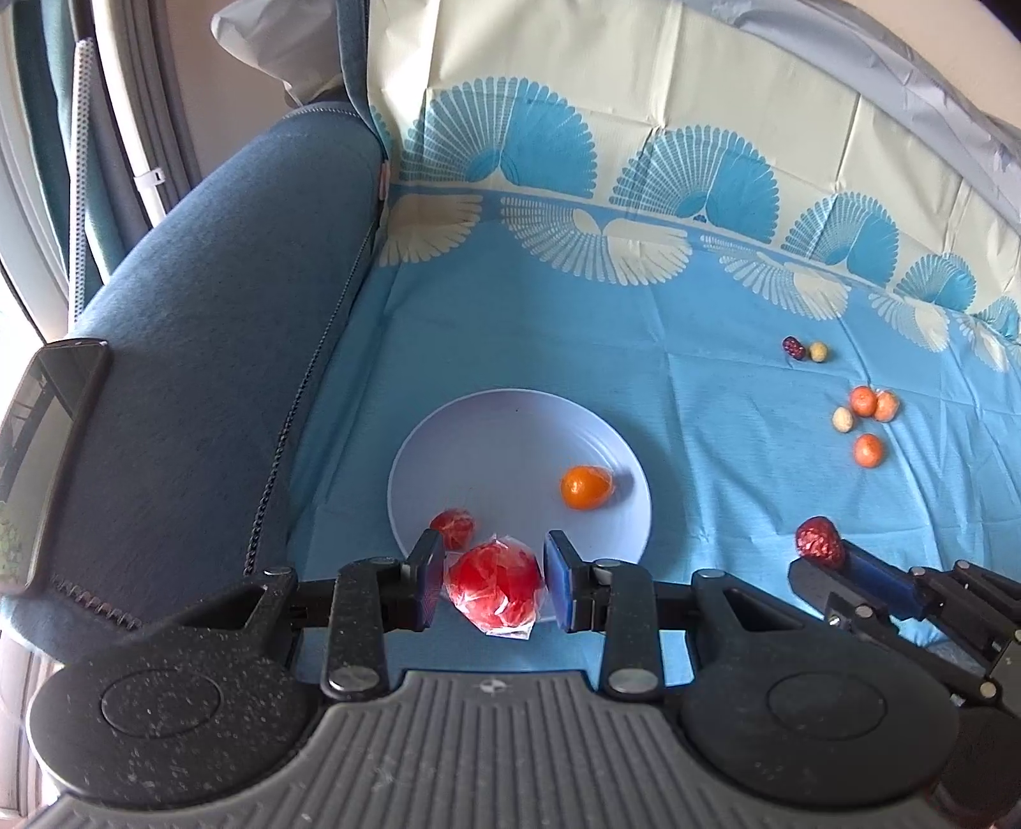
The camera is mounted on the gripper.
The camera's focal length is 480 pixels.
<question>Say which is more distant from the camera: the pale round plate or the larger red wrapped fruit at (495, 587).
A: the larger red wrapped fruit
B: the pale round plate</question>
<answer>B</answer>
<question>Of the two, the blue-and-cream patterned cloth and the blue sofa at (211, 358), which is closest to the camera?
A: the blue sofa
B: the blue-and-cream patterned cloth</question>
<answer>A</answer>
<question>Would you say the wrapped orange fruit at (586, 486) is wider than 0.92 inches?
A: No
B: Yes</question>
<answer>B</answer>
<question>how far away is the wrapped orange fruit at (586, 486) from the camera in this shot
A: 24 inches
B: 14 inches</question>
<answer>B</answer>
